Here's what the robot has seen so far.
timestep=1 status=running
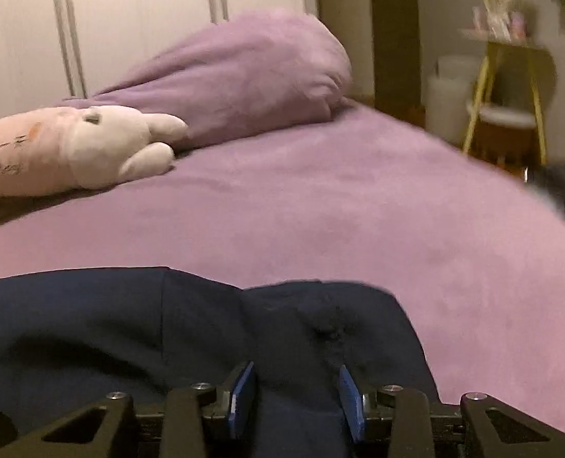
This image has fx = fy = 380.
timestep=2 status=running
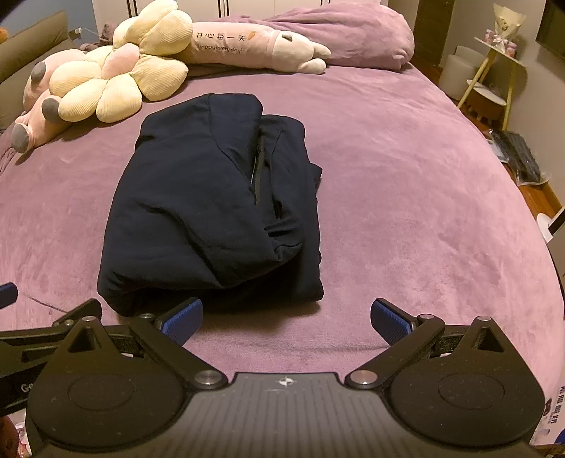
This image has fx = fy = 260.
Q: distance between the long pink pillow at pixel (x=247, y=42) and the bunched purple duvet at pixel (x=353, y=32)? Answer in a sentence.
Measured in 3D, the distance from the long pink pillow at pixel (x=247, y=42) to the bunched purple duvet at pixel (x=353, y=32) is 37.3 cm.
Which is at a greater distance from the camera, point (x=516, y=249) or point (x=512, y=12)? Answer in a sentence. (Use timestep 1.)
Of point (x=516, y=249) and point (x=512, y=12), the camera is farther from point (x=512, y=12).
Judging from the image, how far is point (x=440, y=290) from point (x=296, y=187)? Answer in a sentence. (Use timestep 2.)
Point (x=440, y=290) and point (x=296, y=187) sit about 22.7 cm from each other.
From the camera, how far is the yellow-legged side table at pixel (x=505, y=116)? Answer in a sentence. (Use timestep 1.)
The camera is separated from the yellow-legged side table at pixel (x=505, y=116) by 164.9 cm.
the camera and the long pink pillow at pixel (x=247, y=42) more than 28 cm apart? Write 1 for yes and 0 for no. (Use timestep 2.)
1
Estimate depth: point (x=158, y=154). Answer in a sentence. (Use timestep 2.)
Point (x=158, y=154) has a depth from the camera of 29.4 cm.
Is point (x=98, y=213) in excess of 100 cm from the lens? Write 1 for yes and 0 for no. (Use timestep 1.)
0
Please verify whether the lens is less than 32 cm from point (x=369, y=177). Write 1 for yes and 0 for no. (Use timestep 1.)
0
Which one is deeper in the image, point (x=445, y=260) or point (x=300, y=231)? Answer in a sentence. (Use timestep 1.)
When point (x=300, y=231) and point (x=445, y=260) are compared by camera distance, the farther is point (x=300, y=231).
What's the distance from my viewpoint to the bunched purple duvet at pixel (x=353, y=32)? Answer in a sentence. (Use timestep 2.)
Along the camera's viewing axis, the bunched purple duvet at pixel (x=353, y=32) is 67.1 cm out.
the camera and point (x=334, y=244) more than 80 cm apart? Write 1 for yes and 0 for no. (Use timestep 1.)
0
